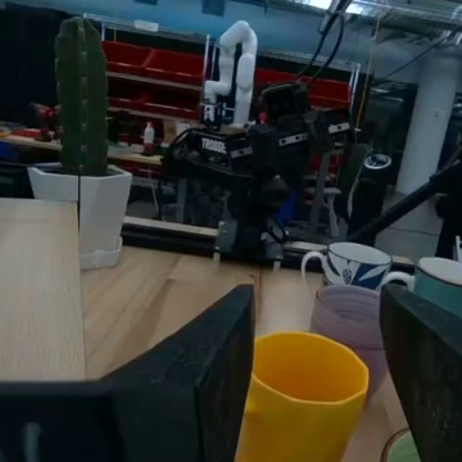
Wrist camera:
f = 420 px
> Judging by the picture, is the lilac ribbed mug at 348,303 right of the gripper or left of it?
right
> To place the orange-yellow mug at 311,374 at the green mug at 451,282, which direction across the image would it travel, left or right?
right
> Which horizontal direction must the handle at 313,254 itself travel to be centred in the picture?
left
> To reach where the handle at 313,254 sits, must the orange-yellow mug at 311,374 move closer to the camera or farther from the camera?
farther
